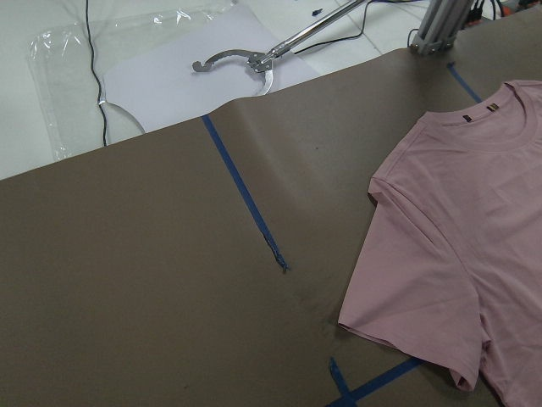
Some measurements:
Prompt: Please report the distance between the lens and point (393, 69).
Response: 62.4 cm

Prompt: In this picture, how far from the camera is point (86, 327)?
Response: 41.7 cm

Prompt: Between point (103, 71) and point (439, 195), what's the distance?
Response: 61.4 cm

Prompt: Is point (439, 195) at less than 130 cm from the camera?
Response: yes

